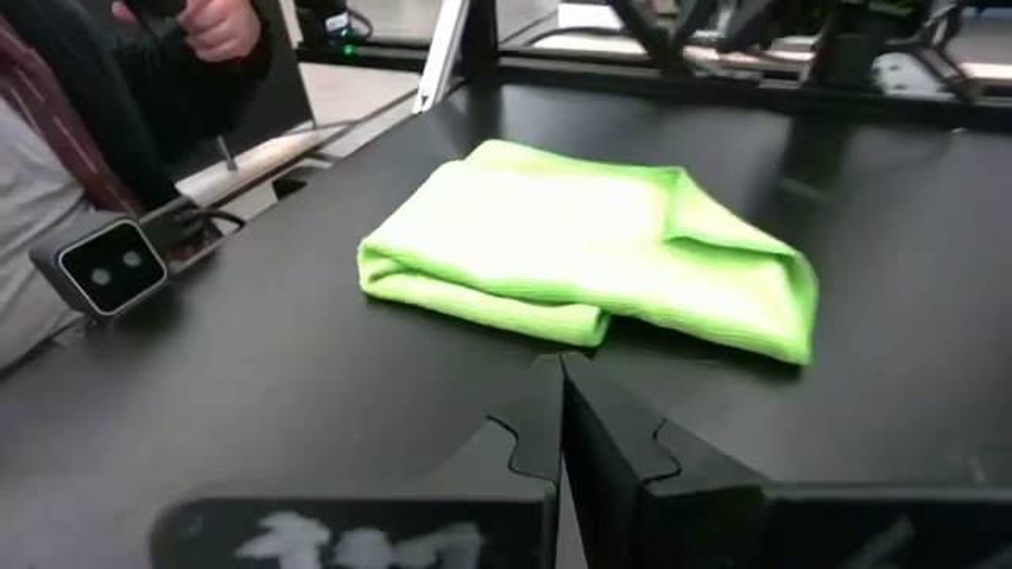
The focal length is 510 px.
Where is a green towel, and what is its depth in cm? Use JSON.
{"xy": [585, 252], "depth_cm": 28.6}
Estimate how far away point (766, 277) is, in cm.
26.1
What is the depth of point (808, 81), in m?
0.451
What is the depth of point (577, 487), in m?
0.087
